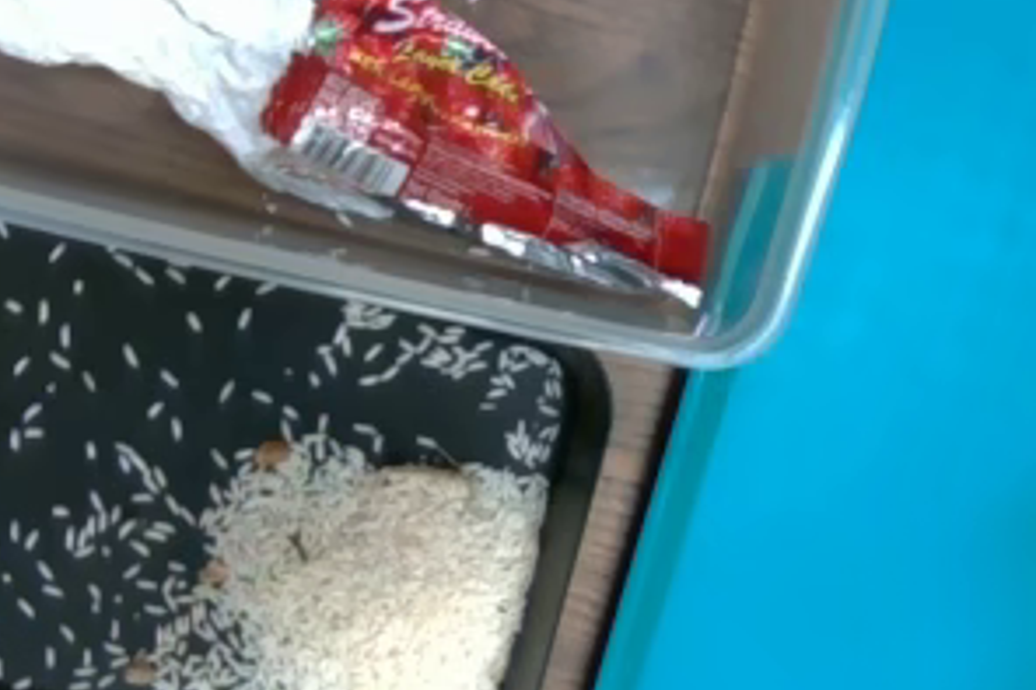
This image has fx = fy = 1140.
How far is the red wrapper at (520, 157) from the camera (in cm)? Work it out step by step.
Actual span ≈ 12.4 cm
Edges: (311, 49), (705, 254)
Apparent span = √((705 - 311)² + (254 - 49)²) = 444 px
Distance from the camera = focal length × actual span / apparent span = 1140 × 12.4 / 444 = 31.8 cm
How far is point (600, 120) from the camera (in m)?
0.352
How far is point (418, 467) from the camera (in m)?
0.362
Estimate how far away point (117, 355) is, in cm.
34.7
